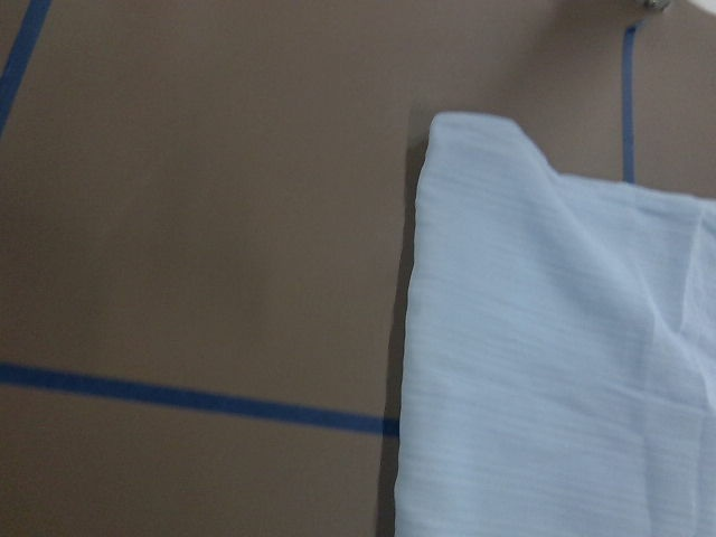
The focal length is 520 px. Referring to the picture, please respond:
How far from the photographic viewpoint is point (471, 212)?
33.2 centimetres

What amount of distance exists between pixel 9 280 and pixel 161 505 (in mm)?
129

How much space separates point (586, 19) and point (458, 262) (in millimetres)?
241

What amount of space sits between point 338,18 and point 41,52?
175 millimetres

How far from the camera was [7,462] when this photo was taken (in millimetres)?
229

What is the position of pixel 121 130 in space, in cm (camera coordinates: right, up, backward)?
(-12.8, 7.6, -28.1)

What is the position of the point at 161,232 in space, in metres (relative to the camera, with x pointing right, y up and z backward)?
(-0.104, 0.021, -0.275)

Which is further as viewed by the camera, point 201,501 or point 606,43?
point 606,43

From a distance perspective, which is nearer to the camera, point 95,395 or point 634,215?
point 95,395

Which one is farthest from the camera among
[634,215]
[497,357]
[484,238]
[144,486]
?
[634,215]

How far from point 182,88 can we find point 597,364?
0.301 meters

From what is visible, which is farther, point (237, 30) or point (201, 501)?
point (237, 30)

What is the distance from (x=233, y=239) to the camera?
285 mm

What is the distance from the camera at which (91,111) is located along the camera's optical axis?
0.915ft

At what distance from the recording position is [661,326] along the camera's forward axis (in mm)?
354

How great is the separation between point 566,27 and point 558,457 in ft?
1.027

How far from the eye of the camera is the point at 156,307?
10.39 inches

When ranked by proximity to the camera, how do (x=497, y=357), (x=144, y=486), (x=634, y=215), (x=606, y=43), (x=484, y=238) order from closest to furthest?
(x=144, y=486) → (x=497, y=357) → (x=484, y=238) → (x=634, y=215) → (x=606, y=43)

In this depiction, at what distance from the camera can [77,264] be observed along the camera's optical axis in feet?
0.849

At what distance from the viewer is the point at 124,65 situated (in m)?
0.290

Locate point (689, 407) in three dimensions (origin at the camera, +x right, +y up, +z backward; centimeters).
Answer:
(21.7, -8.9, -34.0)

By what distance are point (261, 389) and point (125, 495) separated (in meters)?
0.077

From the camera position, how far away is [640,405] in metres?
0.327
